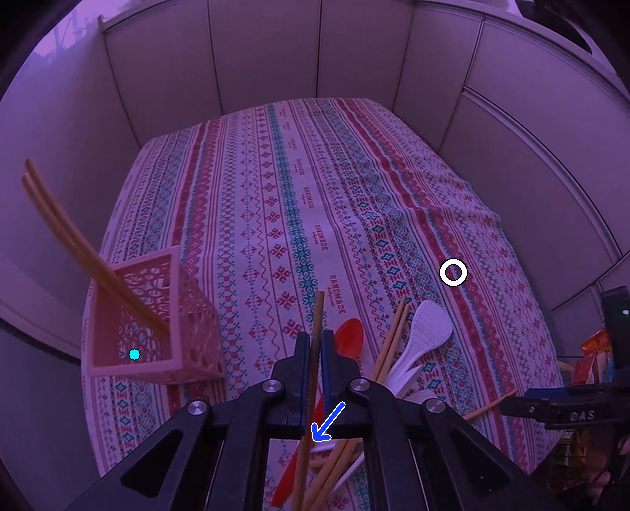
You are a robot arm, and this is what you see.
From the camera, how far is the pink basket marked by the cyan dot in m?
0.15
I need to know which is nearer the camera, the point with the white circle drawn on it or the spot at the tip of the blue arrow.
spot at the tip of the blue arrow
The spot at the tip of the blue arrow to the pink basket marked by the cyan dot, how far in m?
0.17
